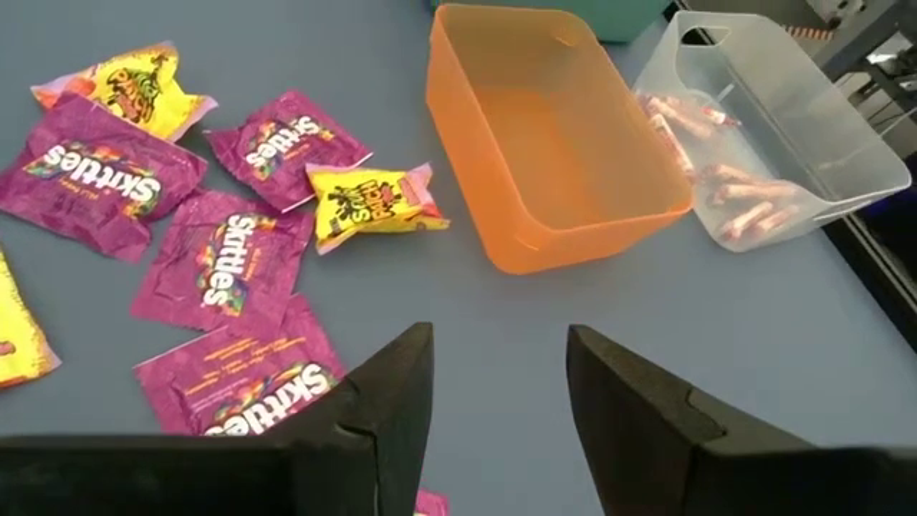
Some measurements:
- the magenta packet at 288,136 depth: 11.5 in
- the magenta packet at 288,136 left-right relation to gripper: left
- the orange bin at 575,184 fingertip range: 10.7 in
- gripper lateral delta to the yellow candy packet at 374,201: 2.4 in to the left
- the yellow candy packet at 374,201 forward offset from fingertips along the gripper's axis: 6.7 in
